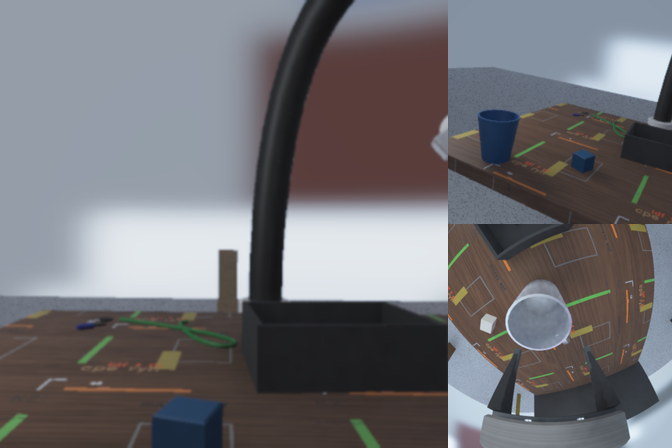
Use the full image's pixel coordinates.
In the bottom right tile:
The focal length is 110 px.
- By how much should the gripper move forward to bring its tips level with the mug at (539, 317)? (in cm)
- 11.2 centimetres.
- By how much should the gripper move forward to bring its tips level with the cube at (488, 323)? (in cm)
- 9.3 centimetres.
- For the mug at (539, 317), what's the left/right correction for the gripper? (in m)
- 0.026 metres left.
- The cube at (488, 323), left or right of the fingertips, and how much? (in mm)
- 144 millimetres left.
